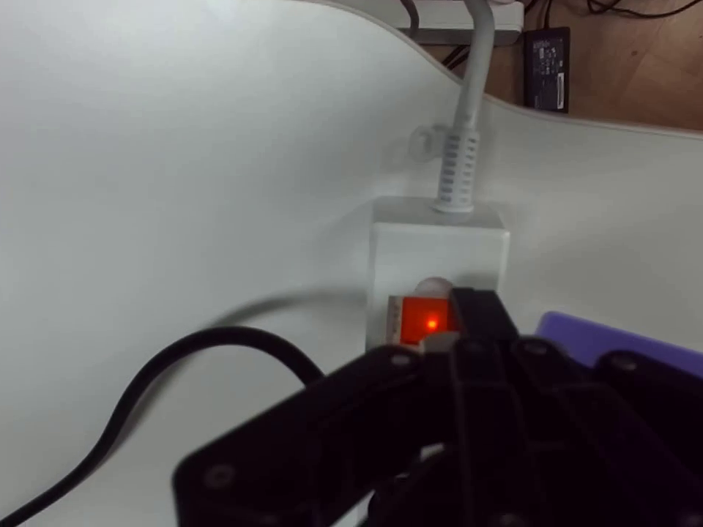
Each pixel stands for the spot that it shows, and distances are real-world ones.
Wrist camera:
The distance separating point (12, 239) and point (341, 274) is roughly 141 millimeters.
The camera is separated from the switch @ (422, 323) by 198 millimeters.
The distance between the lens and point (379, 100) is 206 millimeters.
